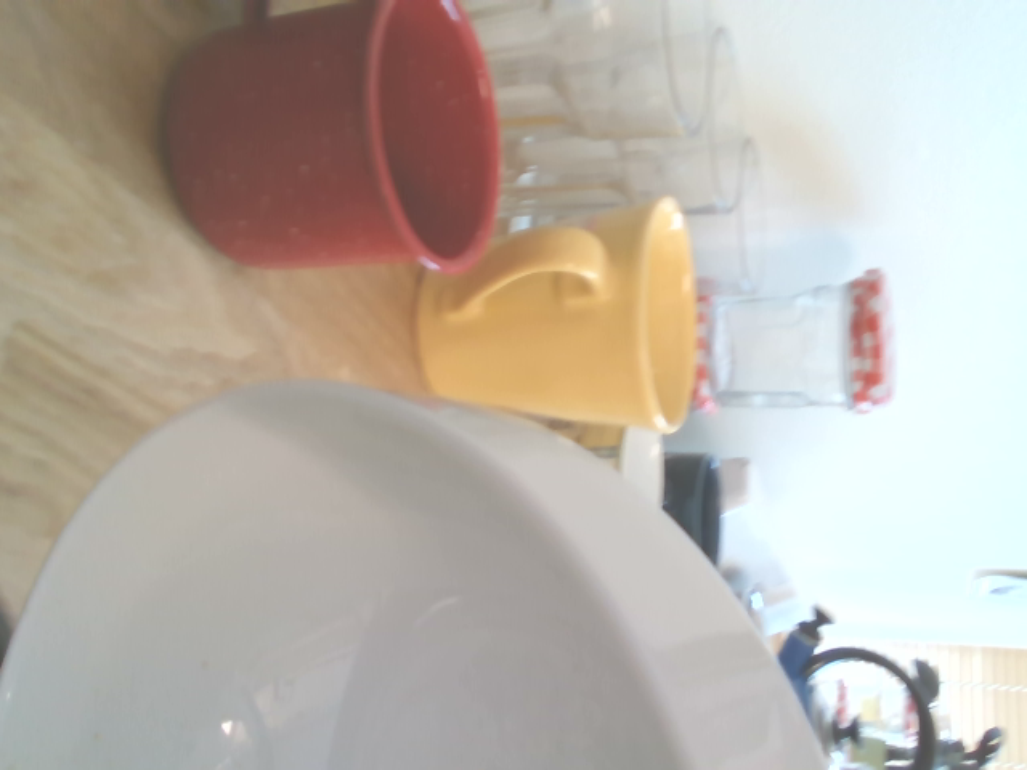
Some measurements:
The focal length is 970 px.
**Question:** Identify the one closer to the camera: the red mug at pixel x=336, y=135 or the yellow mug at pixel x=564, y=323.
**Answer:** the red mug

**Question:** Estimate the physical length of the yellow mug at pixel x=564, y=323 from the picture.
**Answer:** around 13.9 centimetres

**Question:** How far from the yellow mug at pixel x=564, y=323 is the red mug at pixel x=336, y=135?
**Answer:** around 15.7 centimetres

